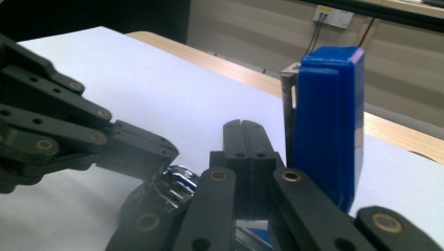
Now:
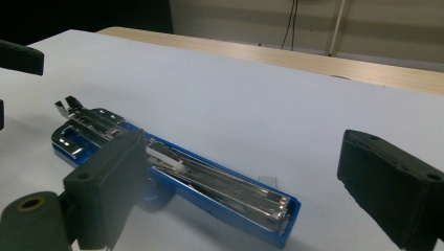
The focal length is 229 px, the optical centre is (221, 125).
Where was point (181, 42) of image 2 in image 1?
[229, 69]
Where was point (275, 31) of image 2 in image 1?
[286, 62]
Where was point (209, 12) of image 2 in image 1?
[224, 28]
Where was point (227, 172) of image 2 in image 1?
out of view
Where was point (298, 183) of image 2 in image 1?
out of view
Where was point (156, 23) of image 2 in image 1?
[171, 29]
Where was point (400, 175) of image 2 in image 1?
on the gripper
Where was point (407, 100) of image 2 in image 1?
out of view
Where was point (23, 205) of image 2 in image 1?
on the gripper
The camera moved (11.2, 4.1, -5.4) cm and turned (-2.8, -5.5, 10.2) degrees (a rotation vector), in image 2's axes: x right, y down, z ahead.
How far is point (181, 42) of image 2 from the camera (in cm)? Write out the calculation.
In image 1: (229, 69)
Lens distortion: small
With the camera's turn undone = (229, 69) rotated by (2.8, 5.5, -10.2) degrees = (240, 54)
Shift in x = 240 - 181 = 59 px
Pixels from centre = 240 - 221 = 19 px
Depth = (focal length × move right - pixels from centre × move ahead) / shift = (229 × 11.2 - 19 × (-5.4)) / 59 = (2564.8 - (-102.6)) / 59 = 2667.4 / 59 = 45.2 cm
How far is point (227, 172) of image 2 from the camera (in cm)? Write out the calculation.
In image 1: out of view, so can't triangulate
Depth ≈ 13.5 cm
